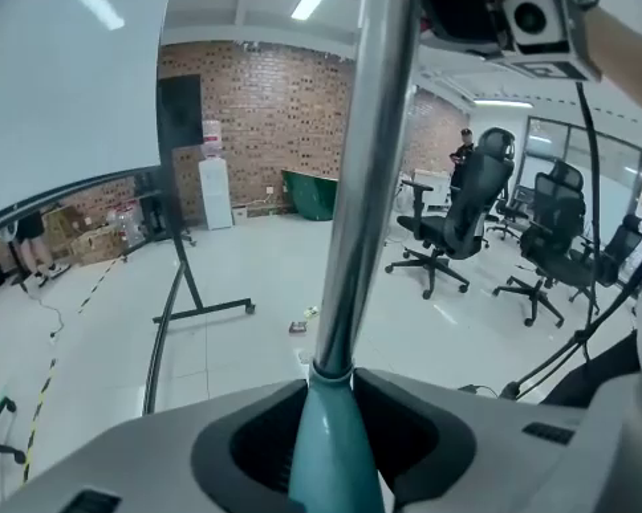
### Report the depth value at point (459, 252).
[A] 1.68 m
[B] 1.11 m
B

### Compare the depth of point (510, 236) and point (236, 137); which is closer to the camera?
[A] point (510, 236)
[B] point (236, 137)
B

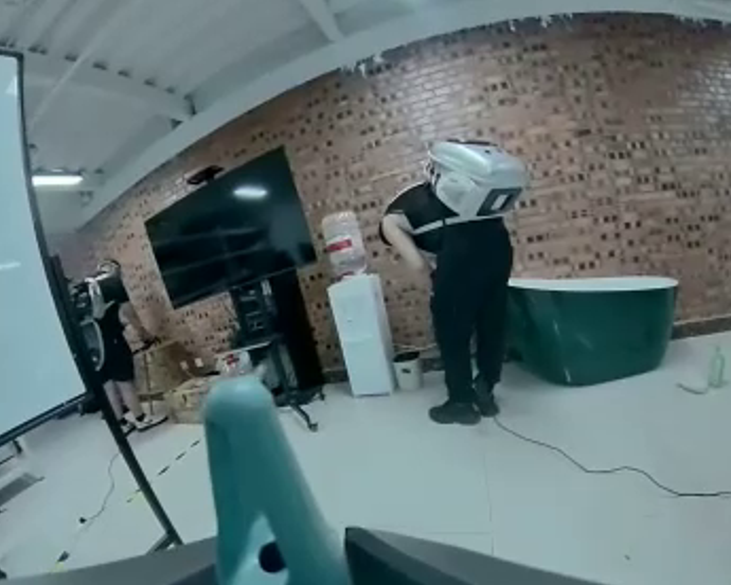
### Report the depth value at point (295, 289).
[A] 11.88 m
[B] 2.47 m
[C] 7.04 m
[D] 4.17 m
B

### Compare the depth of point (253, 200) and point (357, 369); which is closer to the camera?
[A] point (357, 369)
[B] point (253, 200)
B

